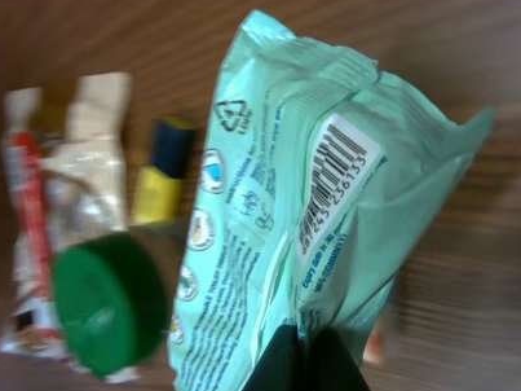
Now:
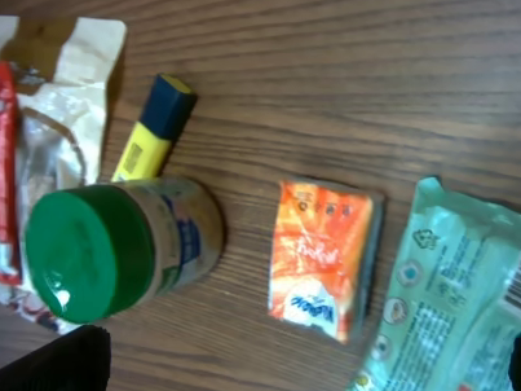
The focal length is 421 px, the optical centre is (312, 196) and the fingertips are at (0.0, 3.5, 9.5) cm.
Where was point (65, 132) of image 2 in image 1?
[85, 187]
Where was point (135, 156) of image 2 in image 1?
[150, 199]
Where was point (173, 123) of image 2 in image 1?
[179, 161]
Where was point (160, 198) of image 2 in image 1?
[170, 239]
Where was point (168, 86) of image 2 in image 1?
[168, 126]
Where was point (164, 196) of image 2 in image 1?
[175, 235]
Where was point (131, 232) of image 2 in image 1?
[142, 277]
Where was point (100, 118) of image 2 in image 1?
[117, 168]
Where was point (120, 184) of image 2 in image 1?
[132, 230]
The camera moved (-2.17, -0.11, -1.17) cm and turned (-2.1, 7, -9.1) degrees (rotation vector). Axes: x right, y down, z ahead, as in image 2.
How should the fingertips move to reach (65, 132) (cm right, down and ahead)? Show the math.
Same point in image 1: (85, 187)
Lens distortion: small
Corrected for the turn = (85, 187) rotated by (2.1, -7, 9.1) degrees = (19, 127)
Disparity in x = 19 - 65 = -46 px
Pixels from centre = 19 - 312 = -293 px
Depth = (focal length × move right - pixels from centre × move ahead) / disparity = (421 × (-2.17) - (-293) × (-1.17)) / (-46) = (-913.57 - 342.81) / (-46) = -1256.38 / (-46) = 27.3 cm
Right of the camera ≈ -16.2 cm
Down from the camera ≈ -4.2 cm
From the fingertips = (right, down, depth) - fingertips = (-16.2, -4.2, 27.3) - (0.0, 3.5, 9.5) = (-16.2, -7.7, 17.8) cm
Between the fingers? no
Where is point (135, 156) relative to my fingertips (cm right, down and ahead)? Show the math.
Same point in image 1: (150, 199)
Lens distortion: small
Corrected for the turn = (150, 199) rotated by (2.1, -7, 9.1) degrees = (91, 152)
Disparity in x = 91 - 135 = -44 px
Pixels from centre = 91 - 312 = -221 px
Depth = (focal length × move right - pixels from centre × move ahead) / disparity = (421 × (-2.17) - (-221) × (-1.17)) / (-44) = (-913.57 - 258.57) / (-44) = -1172.14 / (-44) = 26.6 cm
Right of the camera = (x - centre x) × depth / focal length = (135 - 312) × 26.6 / 421 = -11.2 cm
Down from the camera = (y - centre y) × depth / focal length = (156 - 196) × 26.6 / 421 = -2.5 cm
From the fingertips = (right, down, depth) - fingertips = (-11.2, -2.5, 26.6) - (0.0, 3.5, 9.5) = (-11.2, -6.0, 17.1) cm
Between the fingers? no
